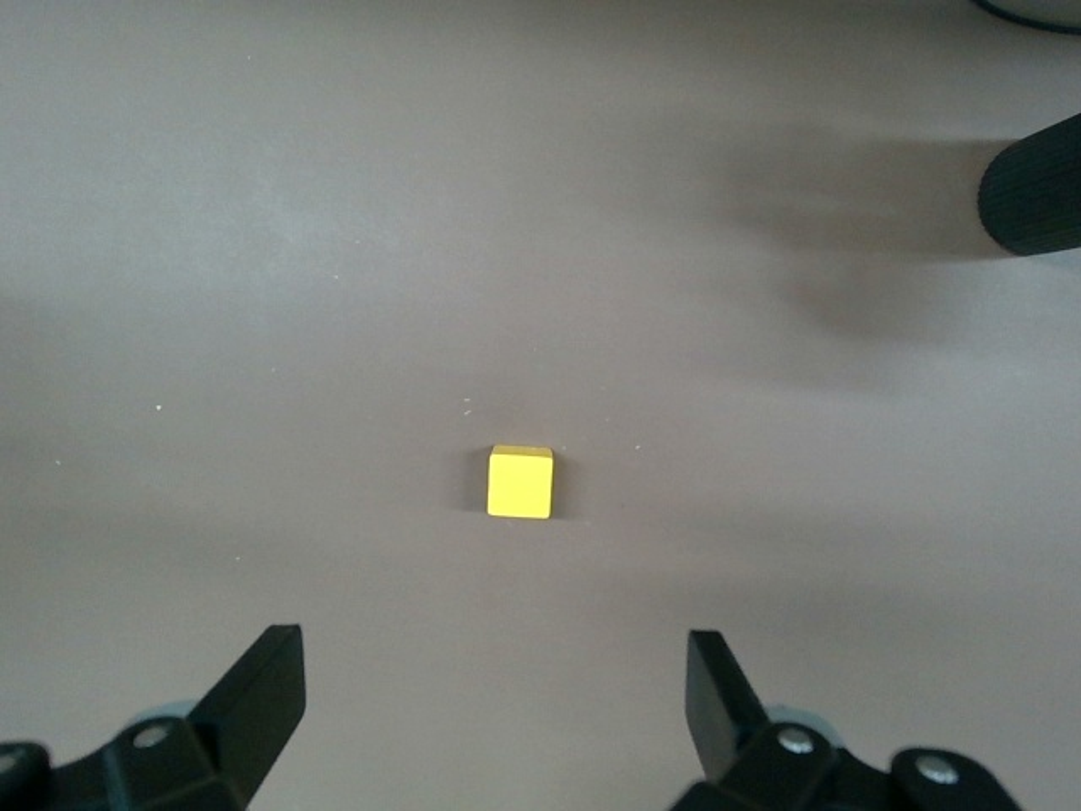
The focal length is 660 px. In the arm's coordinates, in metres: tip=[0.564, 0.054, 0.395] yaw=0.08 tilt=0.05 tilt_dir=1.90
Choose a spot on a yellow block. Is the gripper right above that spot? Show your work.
Yellow block: at (519, 472)
Where the gripper would land: (533, 449)
Offset right in the picture ~ -0.010 m
Offset up in the picture ~ -0.015 m
Picture right, in the arm's axes = (cos(yaw), sin(yaw)) = (cos(0.08), sin(0.08)) = (0.997, 0.080)
Picture up, in the arm's axes = (-sin(yaw), cos(yaw)) = (-0.080, 0.997)
Move = offset right * picture right + offset up * picture up = -0.010 * (0.997, 0.080) + (-0.015) * (-0.080, 0.997) = (-0.009, -0.016) m
New position = tip + move = (0.564, 0.054) + (-0.009, -0.016) = (0.555, 0.038) m
Length of the move = sqrt((-0.009)**2 + (-0.016)**2) = 0.018 m
Lined up (within 0.02 m)? 0.018 < 0.02, so yes
